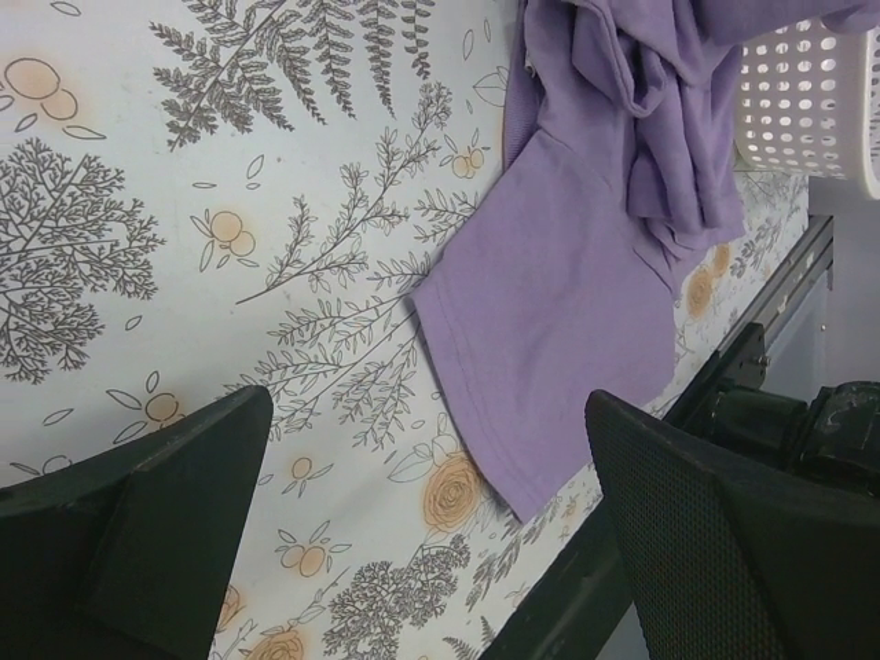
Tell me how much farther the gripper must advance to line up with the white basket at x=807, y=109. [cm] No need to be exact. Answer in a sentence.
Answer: Measured along the approach axis, the fingertips are short of the white basket at x=807, y=109 by 24 cm.
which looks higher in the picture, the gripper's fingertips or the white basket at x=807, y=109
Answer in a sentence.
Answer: In the picture, the white basket at x=807, y=109 appears higher than the gripper's fingertips.
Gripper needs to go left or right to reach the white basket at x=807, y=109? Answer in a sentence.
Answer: With the gripper as reference, the white basket at x=807, y=109 sits to the right.
